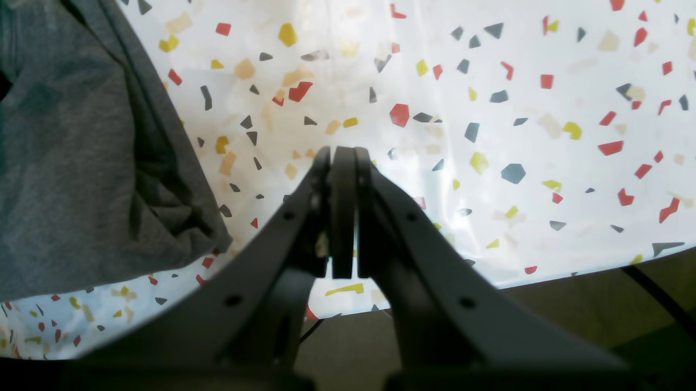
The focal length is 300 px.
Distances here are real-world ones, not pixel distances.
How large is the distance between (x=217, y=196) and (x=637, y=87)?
272 mm

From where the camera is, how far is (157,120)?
0.197 metres

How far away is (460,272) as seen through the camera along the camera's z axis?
65mm

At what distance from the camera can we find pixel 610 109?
0.575ft

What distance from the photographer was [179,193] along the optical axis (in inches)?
8.30

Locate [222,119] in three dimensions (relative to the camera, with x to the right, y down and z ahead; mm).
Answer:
(-83, -50, 195)

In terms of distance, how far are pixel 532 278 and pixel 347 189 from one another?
0.609 ft

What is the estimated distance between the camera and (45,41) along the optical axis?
175 mm

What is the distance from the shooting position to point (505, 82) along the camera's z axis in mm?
176

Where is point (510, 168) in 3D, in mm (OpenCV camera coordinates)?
(103, -17, 189)

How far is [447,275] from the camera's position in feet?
0.208

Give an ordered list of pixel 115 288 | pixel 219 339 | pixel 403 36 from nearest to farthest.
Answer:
pixel 219 339 → pixel 403 36 → pixel 115 288

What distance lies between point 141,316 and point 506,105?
1.041ft

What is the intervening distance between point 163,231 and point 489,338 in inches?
8.09

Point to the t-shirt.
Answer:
(76, 163)

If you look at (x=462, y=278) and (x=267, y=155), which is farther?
(x=267, y=155)

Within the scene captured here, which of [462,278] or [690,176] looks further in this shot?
[690,176]

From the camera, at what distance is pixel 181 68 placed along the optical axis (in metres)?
0.187
